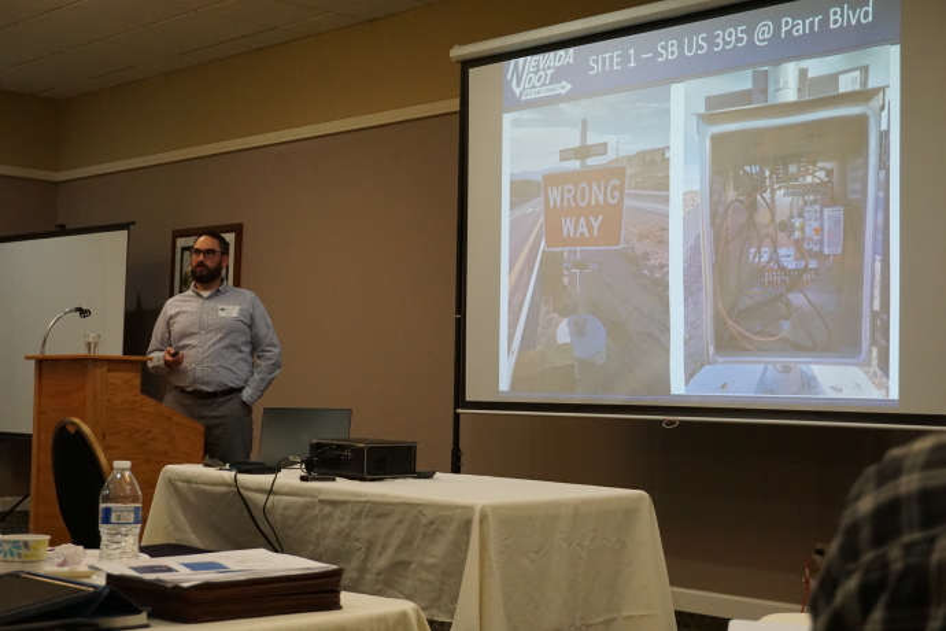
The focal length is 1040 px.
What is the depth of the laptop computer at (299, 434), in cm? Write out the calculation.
Edge pixels: (260, 433), (349, 435)
Real span across the line of sight ≈ 25.4 cm
Span in the image = √((349 - 260)² + (435 - 433)²) = 89 px
Distance from the camera = focal length · real span / span in the image = 1040 · 25.4 / 89 = 296.8 cm
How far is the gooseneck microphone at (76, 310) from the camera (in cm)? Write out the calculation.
Edge pixels: (39, 353), (90, 310)
Real span across the line of sight ≈ 40.2 cm
Span in the image = √((90 - 39)² + (353 - 310)²) = 67 px
Distance from the camera = focal length · real span / span in the image = 1040 · 40.2 / 67 = 624.0 cm
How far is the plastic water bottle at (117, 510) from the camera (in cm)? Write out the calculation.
Edge pixels: (120, 460), (120, 559)
Real span across the line of sight ≈ 17.7 cm
Span in the image = 559 - 460 = 99 px
Distance from the camera = focal length · real span / span in the image = 1040 · 17.7 / 99 = 185.9 cm
